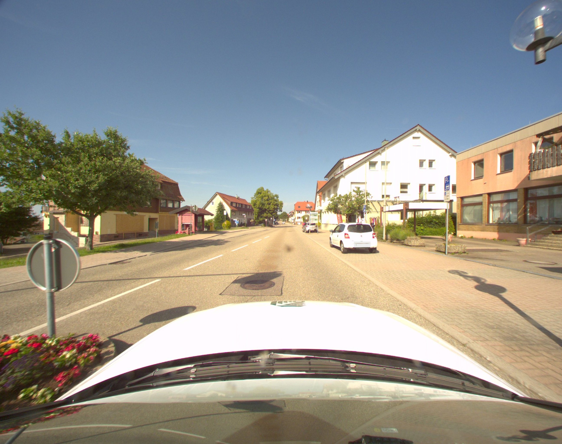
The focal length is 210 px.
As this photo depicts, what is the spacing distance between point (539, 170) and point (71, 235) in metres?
45.6

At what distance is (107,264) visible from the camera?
842 centimetres

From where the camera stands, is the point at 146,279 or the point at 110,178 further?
the point at 110,178

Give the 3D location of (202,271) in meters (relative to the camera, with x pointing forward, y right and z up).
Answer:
(6.83, -2.68, -1.62)

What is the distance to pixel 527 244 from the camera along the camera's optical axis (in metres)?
11.7

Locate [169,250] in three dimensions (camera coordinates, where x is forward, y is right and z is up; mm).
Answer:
(12692, -6973, -1775)

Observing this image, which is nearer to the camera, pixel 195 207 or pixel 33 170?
pixel 33 170

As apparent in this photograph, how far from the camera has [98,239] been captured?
28.9 metres

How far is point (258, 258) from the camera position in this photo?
9.11 m

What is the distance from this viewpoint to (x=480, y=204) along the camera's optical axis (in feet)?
56.3

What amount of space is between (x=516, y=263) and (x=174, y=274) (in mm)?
11355

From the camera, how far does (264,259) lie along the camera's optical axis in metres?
8.98

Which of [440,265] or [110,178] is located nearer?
[440,265]

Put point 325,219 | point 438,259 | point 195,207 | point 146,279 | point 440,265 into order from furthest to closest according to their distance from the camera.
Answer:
1. point 325,219
2. point 195,207
3. point 438,259
4. point 440,265
5. point 146,279

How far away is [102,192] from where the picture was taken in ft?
33.8

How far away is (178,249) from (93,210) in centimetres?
477

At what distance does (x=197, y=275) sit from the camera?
6389 mm

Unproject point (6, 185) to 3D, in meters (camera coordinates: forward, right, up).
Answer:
(8.80, -11.65, 1.45)

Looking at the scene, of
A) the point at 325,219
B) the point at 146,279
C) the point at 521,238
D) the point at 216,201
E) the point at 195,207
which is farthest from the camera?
the point at 216,201

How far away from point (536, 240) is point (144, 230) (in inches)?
1753

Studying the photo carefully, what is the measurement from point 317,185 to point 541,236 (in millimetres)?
37342

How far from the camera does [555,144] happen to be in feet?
37.6

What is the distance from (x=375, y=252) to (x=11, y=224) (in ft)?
211
